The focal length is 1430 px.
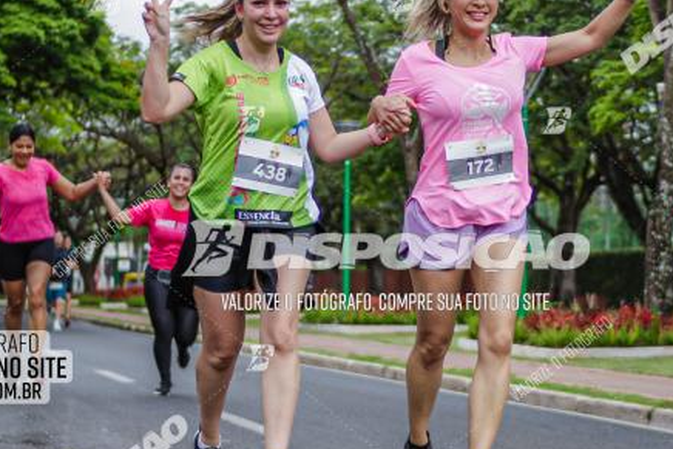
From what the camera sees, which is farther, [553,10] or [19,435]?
[553,10]

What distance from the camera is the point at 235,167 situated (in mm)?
5847

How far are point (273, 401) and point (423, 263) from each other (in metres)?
0.84

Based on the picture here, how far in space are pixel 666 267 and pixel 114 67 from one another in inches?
607

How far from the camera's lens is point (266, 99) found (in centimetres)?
590

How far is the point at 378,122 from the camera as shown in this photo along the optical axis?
553 cm

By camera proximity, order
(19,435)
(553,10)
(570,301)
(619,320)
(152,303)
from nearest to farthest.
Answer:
1. (19,435)
2. (152,303)
3. (619,320)
4. (553,10)
5. (570,301)

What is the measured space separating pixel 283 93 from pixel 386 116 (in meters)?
0.62

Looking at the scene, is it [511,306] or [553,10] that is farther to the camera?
[553,10]

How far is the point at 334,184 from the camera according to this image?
53.6 m

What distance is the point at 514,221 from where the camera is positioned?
5.98 meters

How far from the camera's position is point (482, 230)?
5958 mm

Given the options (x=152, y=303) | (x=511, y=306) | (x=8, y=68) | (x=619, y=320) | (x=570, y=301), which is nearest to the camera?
(x=511, y=306)

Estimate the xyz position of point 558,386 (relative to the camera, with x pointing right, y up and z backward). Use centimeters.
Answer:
(200, -146, -1283)

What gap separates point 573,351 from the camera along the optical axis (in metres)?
18.1

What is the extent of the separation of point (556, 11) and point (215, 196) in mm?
31858

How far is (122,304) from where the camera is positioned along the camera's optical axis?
54.5 metres

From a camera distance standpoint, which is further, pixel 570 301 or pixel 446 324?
pixel 570 301

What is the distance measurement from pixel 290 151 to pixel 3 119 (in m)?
25.1

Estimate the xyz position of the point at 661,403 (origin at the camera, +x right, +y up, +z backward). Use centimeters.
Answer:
(256, -141, -1114)

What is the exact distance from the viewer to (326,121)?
6.11 meters

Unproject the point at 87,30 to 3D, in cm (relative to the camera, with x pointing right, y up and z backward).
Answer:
(-529, 413, -3095)

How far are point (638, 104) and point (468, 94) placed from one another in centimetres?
2930
